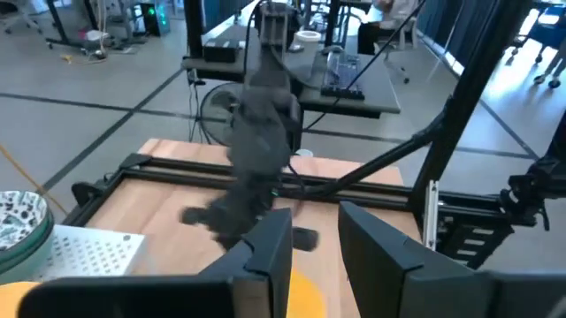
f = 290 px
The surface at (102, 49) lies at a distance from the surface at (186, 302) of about 170.2 inches.
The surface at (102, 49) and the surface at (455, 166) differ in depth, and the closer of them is the surface at (455, 166).
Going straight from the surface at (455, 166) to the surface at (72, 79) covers 149.1 inches.
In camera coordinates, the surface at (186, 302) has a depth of 1.4 inches.
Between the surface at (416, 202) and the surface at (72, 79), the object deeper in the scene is the surface at (72, 79).
